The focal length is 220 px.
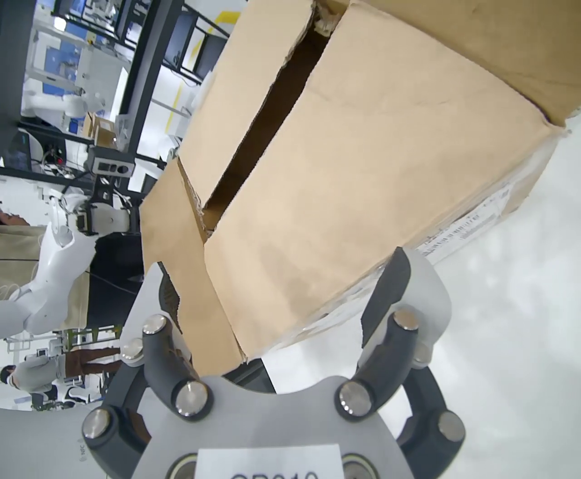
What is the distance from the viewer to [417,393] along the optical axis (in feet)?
0.232

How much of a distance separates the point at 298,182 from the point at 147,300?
119 mm

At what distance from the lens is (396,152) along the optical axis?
0.393ft

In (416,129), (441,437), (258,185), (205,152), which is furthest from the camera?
(205,152)

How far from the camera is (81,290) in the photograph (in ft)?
1.935

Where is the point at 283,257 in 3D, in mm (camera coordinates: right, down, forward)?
(-2, 16, 170)

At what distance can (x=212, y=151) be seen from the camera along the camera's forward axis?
0.250 meters

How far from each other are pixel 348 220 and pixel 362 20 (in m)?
0.133

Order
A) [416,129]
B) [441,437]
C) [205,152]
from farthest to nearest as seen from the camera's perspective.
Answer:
[205,152], [416,129], [441,437]

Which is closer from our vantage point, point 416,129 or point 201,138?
point 416,129

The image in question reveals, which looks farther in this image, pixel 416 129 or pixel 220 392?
pixel 416 129

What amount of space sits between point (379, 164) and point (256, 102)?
134 mm

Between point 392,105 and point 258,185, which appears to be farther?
point 258,185

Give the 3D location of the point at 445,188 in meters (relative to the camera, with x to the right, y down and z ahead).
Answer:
(0.078, -0.024, 0.105)

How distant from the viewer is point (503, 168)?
0.294ft

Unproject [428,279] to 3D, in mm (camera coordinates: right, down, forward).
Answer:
(51, 15, 77)

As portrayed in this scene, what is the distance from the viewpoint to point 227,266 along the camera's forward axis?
214mm

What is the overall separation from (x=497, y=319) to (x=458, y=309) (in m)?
0.032

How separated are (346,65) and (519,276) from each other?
231 mm

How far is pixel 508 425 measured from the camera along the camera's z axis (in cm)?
17.7

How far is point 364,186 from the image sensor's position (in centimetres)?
13.1

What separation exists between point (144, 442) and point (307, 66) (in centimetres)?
35.0

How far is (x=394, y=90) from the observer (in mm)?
122
